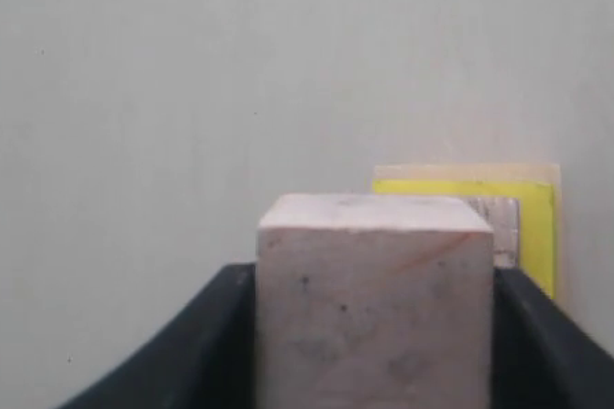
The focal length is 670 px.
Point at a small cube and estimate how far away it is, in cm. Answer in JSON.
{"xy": [372, 283], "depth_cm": 11.0}
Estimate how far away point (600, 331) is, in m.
0.34
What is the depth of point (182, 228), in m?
0.40
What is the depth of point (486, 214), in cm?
17.2
